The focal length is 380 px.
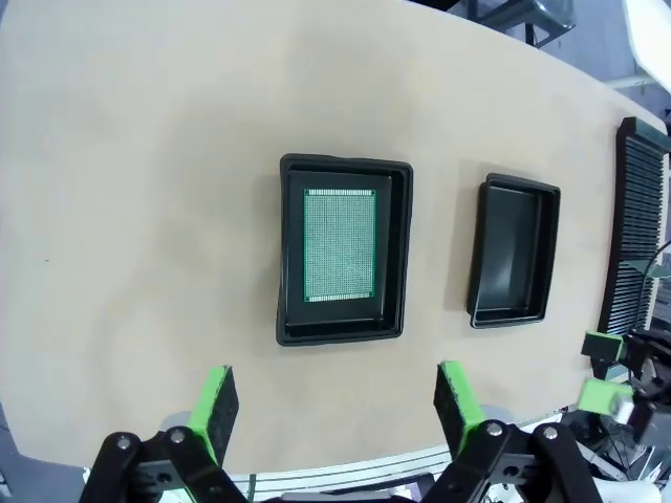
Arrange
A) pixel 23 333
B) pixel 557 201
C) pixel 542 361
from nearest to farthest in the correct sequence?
pixel 23 333 → pixel 557 201 → pixel 542 361

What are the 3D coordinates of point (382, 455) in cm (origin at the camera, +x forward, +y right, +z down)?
(47.1, 6.4, 27.6)

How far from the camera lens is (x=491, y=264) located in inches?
18.21

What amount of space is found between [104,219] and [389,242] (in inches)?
12.00

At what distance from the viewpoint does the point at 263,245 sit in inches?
14.95

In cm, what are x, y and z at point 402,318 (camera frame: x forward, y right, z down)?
(40.5, 7.3, 6.8)

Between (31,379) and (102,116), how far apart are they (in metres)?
0.312

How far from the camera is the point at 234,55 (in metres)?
0.338

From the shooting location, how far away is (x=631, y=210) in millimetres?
521

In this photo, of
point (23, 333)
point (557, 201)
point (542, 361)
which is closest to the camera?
point (23, 333)

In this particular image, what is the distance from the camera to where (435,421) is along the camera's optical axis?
486mm

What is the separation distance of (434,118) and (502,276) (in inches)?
8.85

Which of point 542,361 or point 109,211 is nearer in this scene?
point 109,211

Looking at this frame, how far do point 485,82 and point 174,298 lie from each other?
44.9 cm

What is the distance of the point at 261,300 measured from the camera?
15.30 inches

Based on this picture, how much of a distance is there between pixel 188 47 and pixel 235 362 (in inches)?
13.27

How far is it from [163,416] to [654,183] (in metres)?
0.904

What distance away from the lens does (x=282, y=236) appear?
0.350 m

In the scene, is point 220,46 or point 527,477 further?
point 220,46

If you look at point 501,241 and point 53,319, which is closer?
point 53,319

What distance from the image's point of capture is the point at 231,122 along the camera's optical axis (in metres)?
0.350

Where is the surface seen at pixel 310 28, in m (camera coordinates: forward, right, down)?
(0.353, -0.027, -0.244)

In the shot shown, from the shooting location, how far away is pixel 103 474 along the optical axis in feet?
0.253
